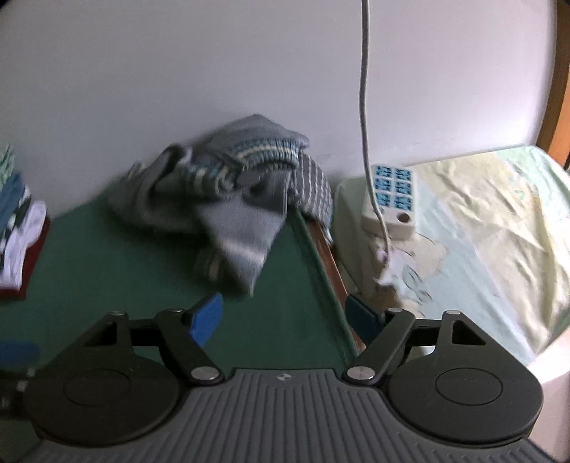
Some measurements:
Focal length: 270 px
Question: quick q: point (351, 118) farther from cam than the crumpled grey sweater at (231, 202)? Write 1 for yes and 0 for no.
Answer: 1

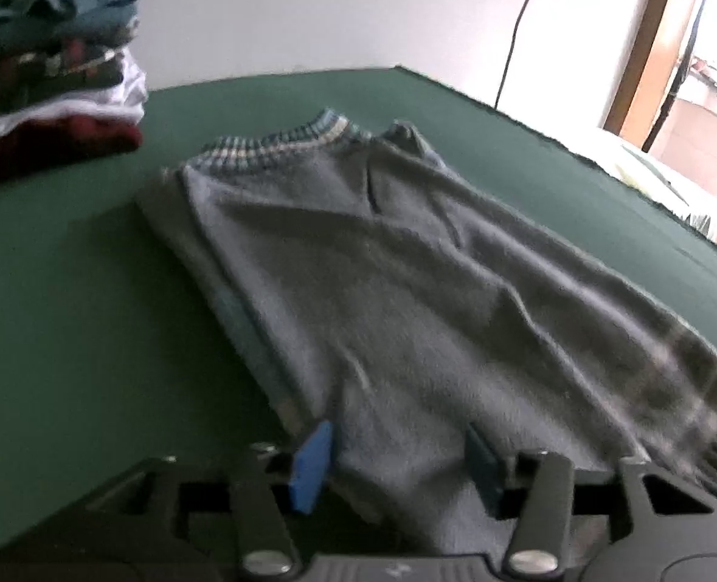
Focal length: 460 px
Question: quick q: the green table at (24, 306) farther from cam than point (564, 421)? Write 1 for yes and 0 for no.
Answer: 1

